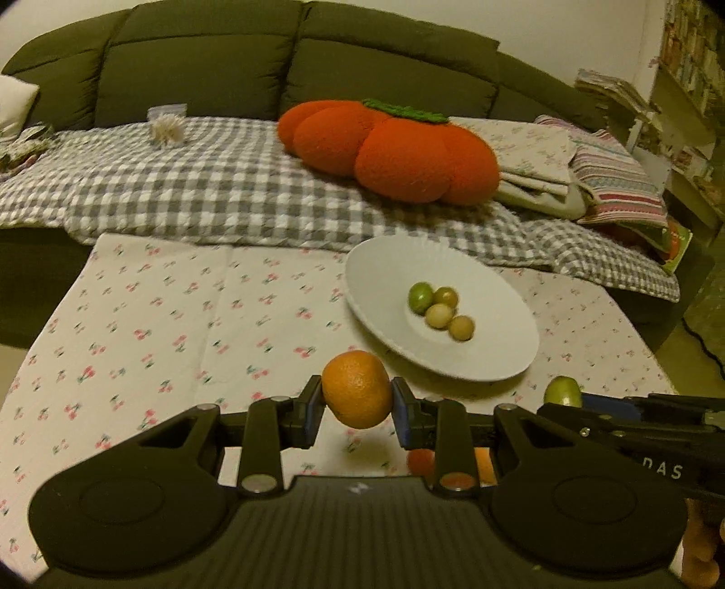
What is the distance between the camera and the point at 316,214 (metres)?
0.404 m.
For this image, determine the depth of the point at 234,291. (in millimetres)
I'd estimate 330 mm.
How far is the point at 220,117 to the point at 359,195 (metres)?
About 0.564 m, straight-line.
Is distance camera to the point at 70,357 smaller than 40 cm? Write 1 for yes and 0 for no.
1
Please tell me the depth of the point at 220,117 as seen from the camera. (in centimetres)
I'd estimate 72.1 cm.
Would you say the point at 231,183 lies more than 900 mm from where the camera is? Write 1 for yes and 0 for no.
0
